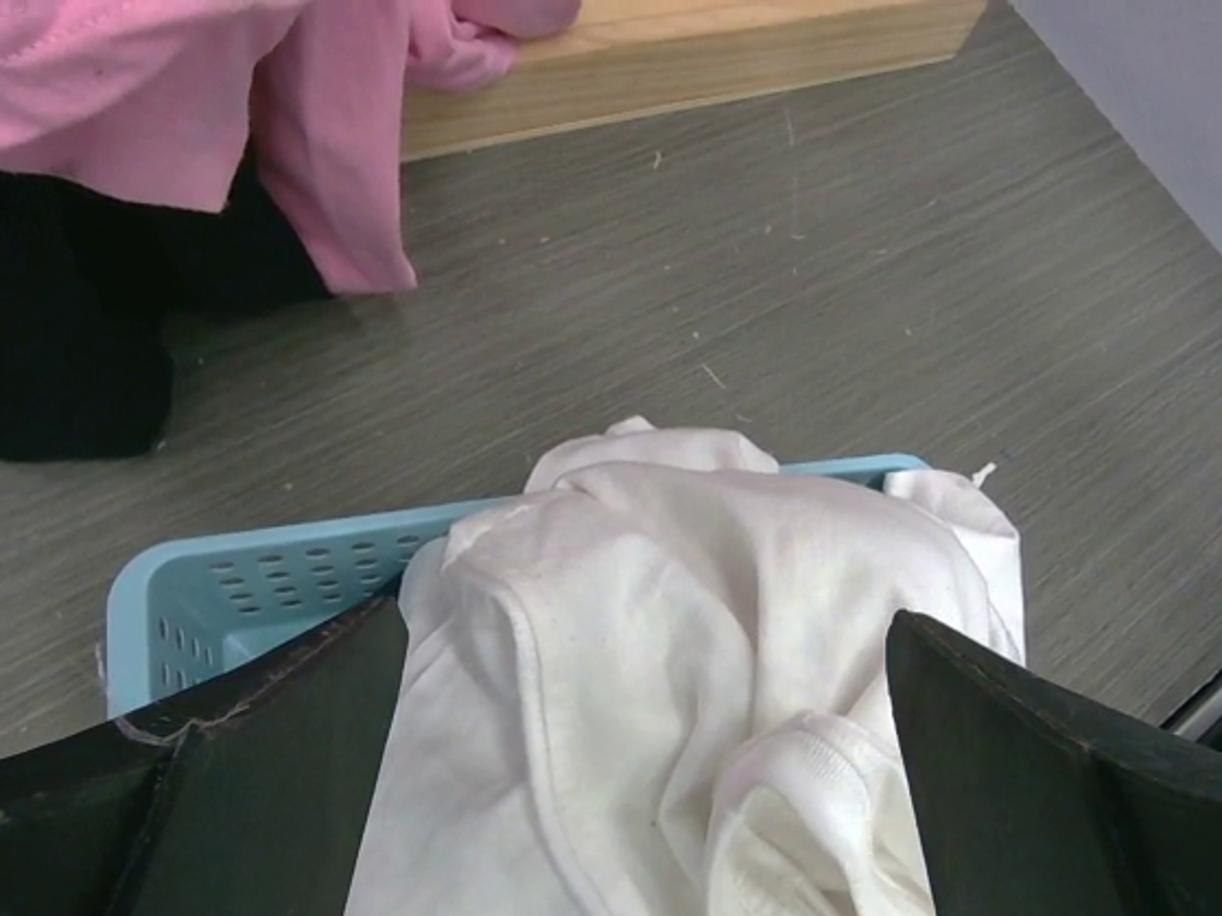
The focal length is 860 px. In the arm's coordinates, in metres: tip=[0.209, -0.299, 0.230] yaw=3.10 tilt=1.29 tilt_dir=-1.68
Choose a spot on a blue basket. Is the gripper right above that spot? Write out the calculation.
Blue basket: pixel (197, 606)
Going straight down, the gripper lands at: (586, 693)
Offset right in the image ≈ -0.117 m
Offset up in the image ≈ 0.046 m
Image right, in the arm's axes = (cos(yaw), sin(yaw)) = (cos(3.10), sin(3.10)) = (-0.999, 0.042)
Image up, in the arm's axes = (-sin(yaw), cos(yaw)) = (-0.042, -0.999)
Move = offset right * image right + offset up * image up = -0.117 * (-0.999, 0.042) + 0.046 * (-0.042, -0.999) = (0.115, -0.051) m
Goal = tip + move = (0.209, -0.299) + (0.115, -0.051) = (0.324, -0.350) m
Distance to move = sqrt(0.115^2 + (-0.051)^2) = 0.126 m
Lined up (within 0.02 m)? 0.126 >= 0.02, so no
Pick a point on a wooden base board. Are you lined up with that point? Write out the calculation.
Wooden base board: pixel (639, 55)
Going straight down, the gripper lands at: (586, 693)
Offset right in the image ≈ 0.032 m
Offset up in the image ≈ 0.354 m
Image right, in the arm's axes = (cos(yaw), sin(yaw)) = (cos(3.10), sin(3.10)) = (-0.999, 0.042)
Image up, in the arm's axes = (-sin(yaw), cos(yaw)) = (-0.042, -0.999)
Move = offset right * image right + offset up * image up = 0.032 * (-0.999, 0.042) + 0.354 * (-0.042, -0.999) = (-0.047, -0.352) m
Goal = tip + move = (0.209, -0.299) + (-0.047, -0.352) = (0.162, -0.651) m
Distance to move = sqrt((-0.047)^2 + (-0.352)^2) = 0.355 m
Lined up (within 0.02 m)? 0.355 >= 0.02, so no
